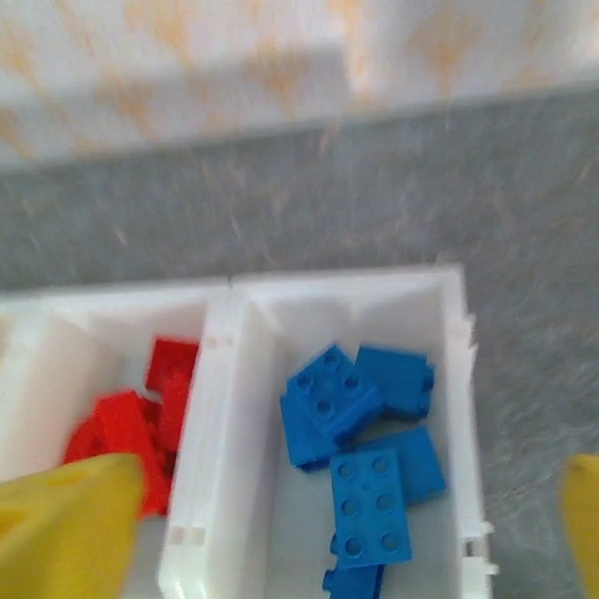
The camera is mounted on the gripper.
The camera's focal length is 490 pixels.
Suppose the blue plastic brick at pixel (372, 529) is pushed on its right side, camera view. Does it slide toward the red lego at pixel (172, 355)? yes
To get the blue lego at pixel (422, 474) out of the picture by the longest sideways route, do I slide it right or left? left
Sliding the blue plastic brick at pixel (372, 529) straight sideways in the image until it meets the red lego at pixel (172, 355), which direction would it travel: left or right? left
